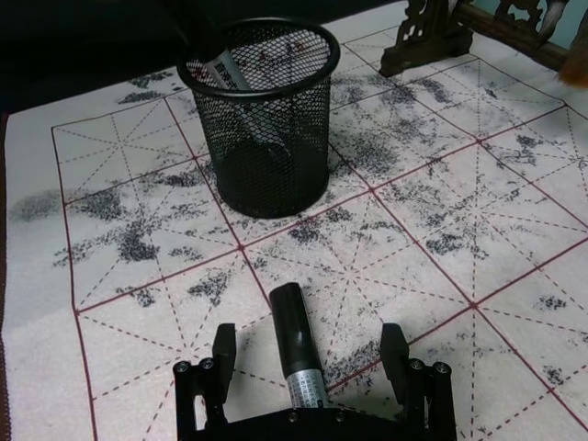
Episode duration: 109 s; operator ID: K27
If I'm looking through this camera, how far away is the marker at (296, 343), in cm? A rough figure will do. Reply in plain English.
It's about 18 cm away.
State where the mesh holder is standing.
On the white cloth with red gridlines
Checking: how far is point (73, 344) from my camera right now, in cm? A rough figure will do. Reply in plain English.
The depth is 20 cm.
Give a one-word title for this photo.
Stationery
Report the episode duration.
The episode duration is 109 s.
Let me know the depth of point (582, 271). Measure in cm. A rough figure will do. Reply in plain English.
Around 21 cm.
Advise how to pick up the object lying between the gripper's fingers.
Close the fingers gently around the sides of its barrel and lift it straight up.
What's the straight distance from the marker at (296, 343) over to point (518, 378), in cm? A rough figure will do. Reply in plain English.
About 11 cm apart.
